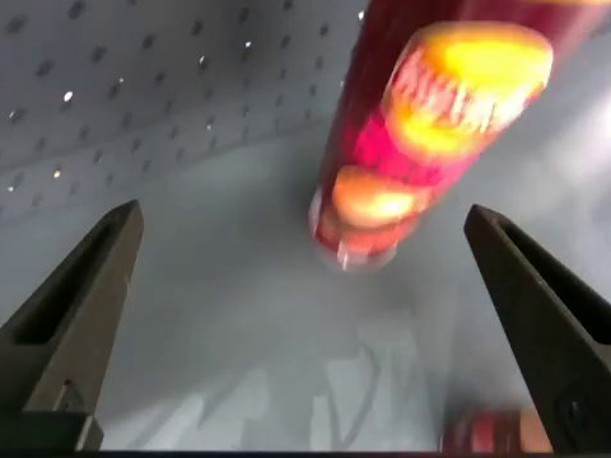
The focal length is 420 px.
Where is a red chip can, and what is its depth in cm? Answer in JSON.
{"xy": [456, 57], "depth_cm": 12.1}
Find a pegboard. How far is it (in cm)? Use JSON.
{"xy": [49, 101], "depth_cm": 23.1}
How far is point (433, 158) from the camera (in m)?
0.160
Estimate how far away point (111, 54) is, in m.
0.224
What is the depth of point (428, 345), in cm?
26.1
